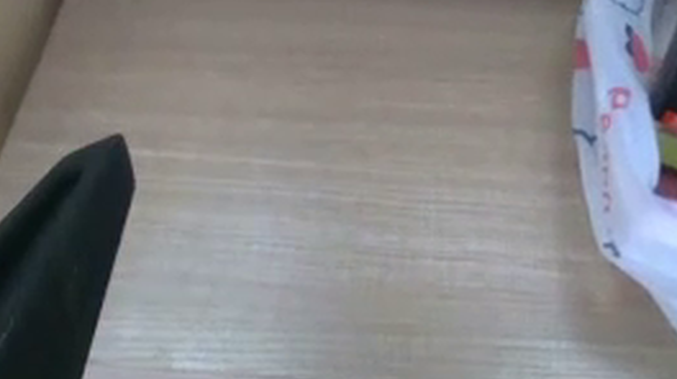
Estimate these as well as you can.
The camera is 39.9 centimetres above the table.
